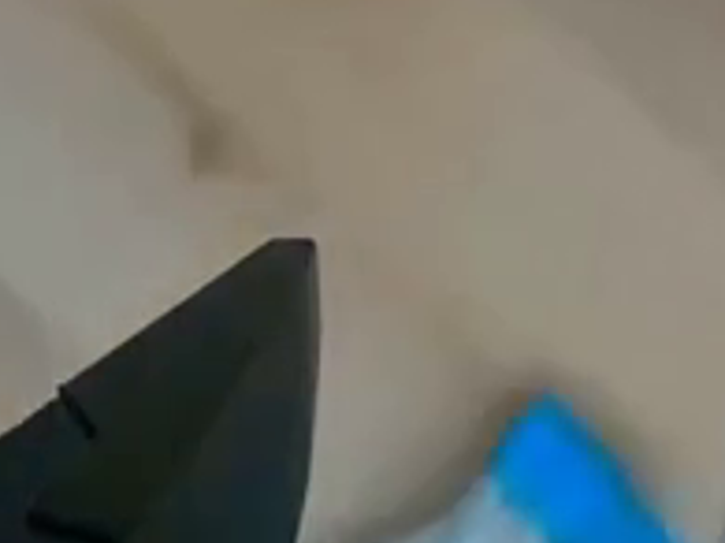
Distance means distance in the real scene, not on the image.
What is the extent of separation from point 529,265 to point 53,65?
0.245ft

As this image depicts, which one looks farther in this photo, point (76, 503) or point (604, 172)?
point (604, 172)

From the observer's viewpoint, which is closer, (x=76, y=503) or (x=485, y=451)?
(x=76, y=503)

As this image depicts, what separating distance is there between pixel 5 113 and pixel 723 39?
0.105m

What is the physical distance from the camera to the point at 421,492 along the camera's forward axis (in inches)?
7.74

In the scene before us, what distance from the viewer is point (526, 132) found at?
0.164 m

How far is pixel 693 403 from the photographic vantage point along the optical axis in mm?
177

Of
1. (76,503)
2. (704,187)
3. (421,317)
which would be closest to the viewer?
(76,503)

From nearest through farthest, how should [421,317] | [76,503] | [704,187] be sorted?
1. [76,503]
2. [704,187]
3. [421,317]

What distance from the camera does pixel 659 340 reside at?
0.568 ft

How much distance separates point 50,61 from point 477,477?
89 mm

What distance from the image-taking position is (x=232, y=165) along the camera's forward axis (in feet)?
0.583

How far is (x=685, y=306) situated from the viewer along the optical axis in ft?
0.557

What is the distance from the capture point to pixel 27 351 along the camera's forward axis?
203 millimetres

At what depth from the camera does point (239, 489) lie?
81 mm

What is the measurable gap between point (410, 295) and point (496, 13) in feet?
0.149

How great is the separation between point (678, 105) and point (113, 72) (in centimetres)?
8.0

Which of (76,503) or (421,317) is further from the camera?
(421,317)

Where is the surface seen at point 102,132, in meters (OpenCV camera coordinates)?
(-0.038, -0.021, 0.181)

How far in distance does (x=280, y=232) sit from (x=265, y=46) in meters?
0.029

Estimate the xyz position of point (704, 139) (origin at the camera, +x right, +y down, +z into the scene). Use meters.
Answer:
(0.046, -0.018, 0.158)

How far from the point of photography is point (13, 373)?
20.6 cm

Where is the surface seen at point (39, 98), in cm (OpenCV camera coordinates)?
(-4.7, -2.6, 18.1)
